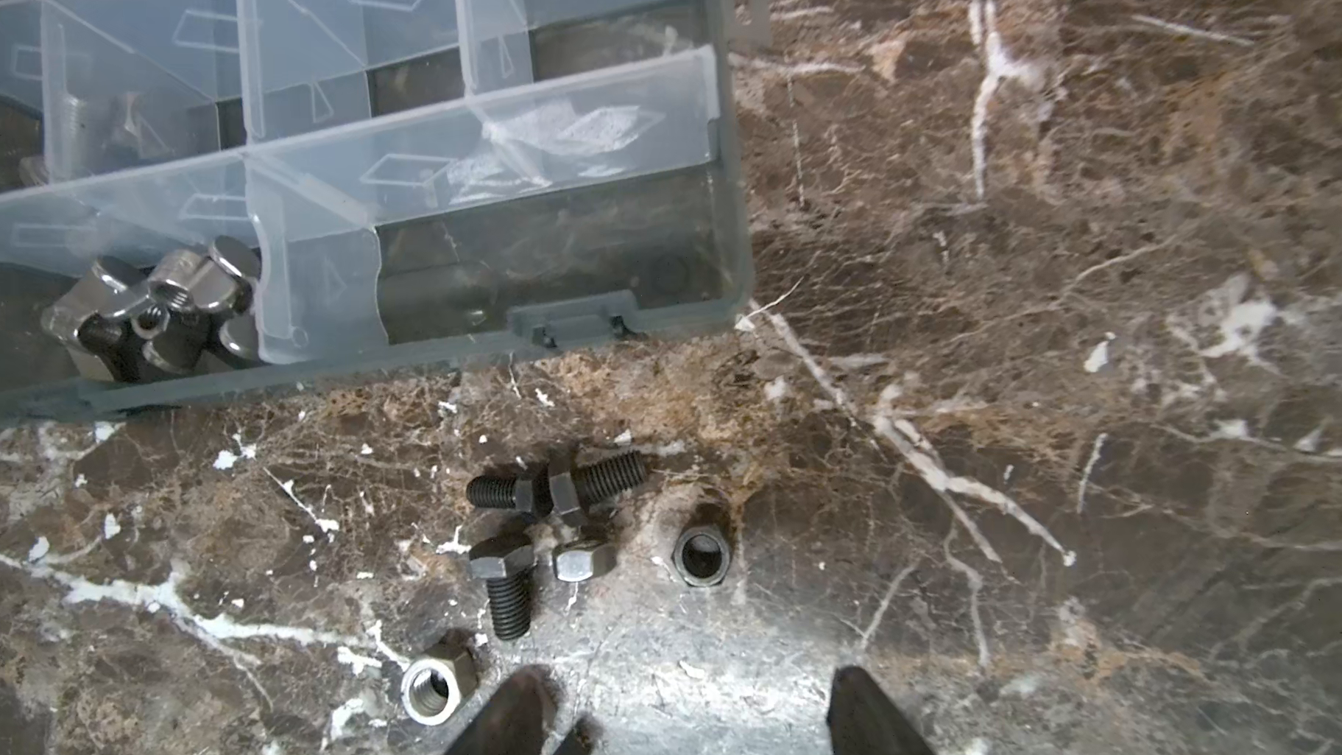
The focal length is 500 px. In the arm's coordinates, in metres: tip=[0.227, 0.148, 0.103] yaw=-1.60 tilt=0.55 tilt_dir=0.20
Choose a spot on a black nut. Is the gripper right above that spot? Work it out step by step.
Black nut: at (701, 557)
Going straight down, the gripper lands at: (720, 584)
Gap right in the picture ≈ -0.008 m
Gap up in the picture ≈ 0.008 m
Picture right, in the arm's axes = (cos(yaw), sin(yaw)) = (cos(-1.60), sin(-1.60)) = (-0.029, -1.000)
Picture up, in the arm's axes = (-sin(yaw), cos(yaw)) = (1.000, -0.029)
Move = gap right * picture right + gap up * picture up = -0.008 * (-0.029, -1.000) + 0.008 * (1.000, -0.029) = (0.008, 0.008) m
Target = tip + move = (0.227, 0.148) + (0.008, 0.008) = (0.235, 0.156) m
Distance to move = sqrt(0.008^2 + 0.008^2) = 0.011 m
Lined up (within 0.02 m)? 0.011 < 0.02, so yes
